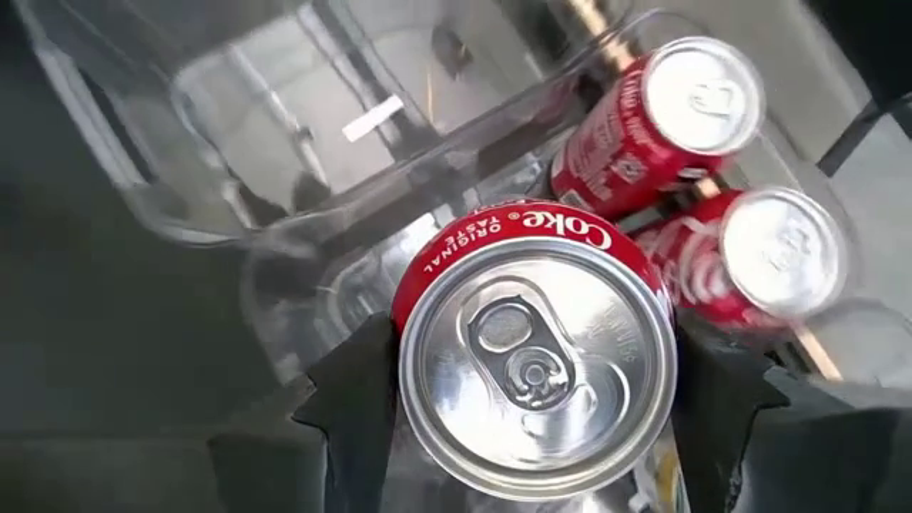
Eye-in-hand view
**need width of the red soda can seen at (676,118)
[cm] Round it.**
6 centimetres

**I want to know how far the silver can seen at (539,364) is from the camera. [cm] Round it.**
9 centimetres

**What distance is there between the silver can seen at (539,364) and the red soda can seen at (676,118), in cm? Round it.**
15 centimetres

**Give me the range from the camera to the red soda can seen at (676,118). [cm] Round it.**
20 centimetres

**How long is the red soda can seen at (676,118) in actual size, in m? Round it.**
0.12 metres

